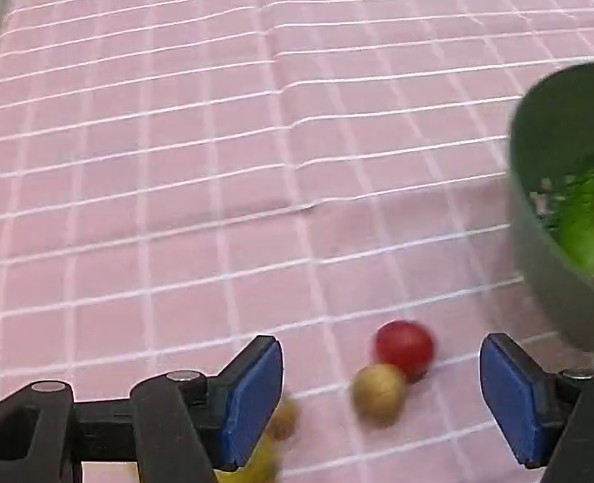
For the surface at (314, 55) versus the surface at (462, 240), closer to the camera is the surface at (462, 240).
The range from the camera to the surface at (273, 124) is 0.42 metres.
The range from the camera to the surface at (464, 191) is 0.38 metres.
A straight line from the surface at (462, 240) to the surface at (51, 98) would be 0.33 metres long.
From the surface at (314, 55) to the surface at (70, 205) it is 0.22 metres.
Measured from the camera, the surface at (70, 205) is 0.39 metres away.
